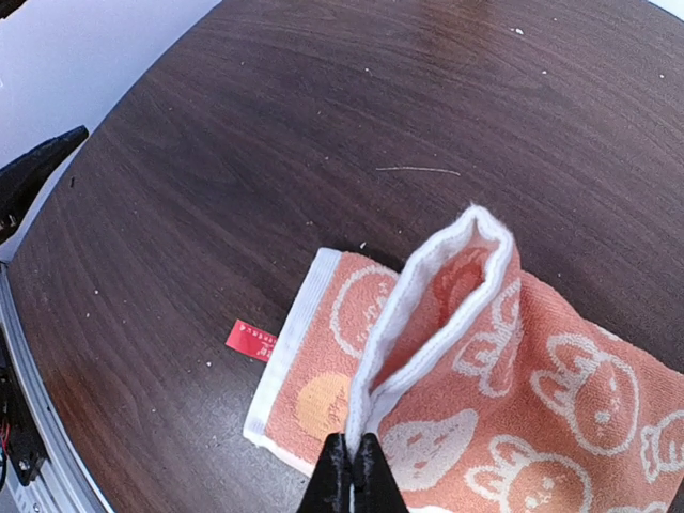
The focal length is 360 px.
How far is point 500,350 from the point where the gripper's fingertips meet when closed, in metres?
0.077

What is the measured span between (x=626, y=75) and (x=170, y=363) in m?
0.424

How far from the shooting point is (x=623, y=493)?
11.1cm

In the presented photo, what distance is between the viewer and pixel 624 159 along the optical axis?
19.6 cm

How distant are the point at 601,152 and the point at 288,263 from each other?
0.229m

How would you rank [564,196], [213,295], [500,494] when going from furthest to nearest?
[213,295], [564,196], [500,494]

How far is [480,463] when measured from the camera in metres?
0.136

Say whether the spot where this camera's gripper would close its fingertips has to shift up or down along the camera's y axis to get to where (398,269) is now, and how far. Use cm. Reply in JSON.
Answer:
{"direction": "up", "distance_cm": 4.5}

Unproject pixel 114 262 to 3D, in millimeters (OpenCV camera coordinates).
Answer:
(-200, 7, 269)

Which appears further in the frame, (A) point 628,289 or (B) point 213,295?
(B) point 213,295

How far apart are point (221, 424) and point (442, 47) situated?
327 mm

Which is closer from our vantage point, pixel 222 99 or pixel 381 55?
pixel 381 55

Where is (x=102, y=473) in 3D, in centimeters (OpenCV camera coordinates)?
(-19.9, 17.9, 21.0)

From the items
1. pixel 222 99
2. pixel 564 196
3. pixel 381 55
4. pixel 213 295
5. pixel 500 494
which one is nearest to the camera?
pixel 500 494

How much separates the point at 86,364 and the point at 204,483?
0.493 feet

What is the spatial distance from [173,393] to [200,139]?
0.208 metres

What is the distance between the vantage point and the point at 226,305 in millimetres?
230

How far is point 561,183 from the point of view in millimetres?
203

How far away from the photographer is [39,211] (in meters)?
0.336

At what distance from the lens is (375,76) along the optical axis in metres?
0.264

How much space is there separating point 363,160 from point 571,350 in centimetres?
17.3

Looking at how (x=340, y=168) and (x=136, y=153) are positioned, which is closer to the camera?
(x=340, y=168)

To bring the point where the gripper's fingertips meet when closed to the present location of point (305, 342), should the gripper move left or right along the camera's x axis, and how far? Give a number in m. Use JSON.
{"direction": "left", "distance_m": 0.025}

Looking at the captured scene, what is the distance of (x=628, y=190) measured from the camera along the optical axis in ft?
0.621

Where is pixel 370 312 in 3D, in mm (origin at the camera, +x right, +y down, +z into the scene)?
(12, 31, 189)

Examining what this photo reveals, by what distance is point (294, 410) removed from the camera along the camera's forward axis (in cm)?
18.7

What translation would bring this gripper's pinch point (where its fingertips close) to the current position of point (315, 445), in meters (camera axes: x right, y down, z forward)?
(-0.019, 0.049, 0.086)
